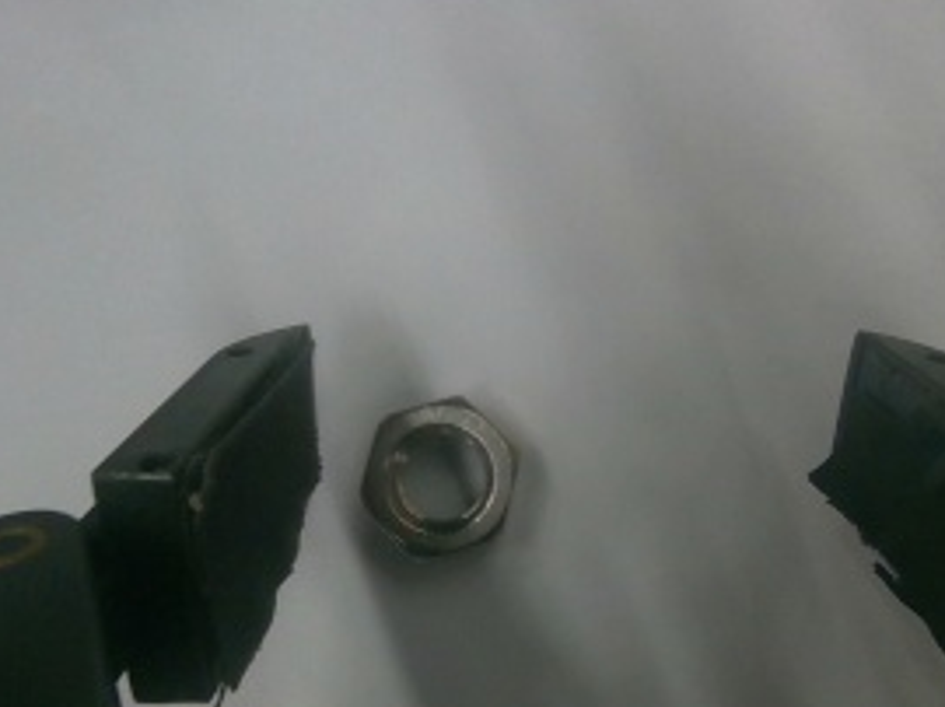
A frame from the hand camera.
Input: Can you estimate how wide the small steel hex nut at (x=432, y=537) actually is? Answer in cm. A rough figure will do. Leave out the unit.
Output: 2
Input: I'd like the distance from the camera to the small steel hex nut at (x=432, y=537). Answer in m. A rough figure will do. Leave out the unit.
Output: 0.11
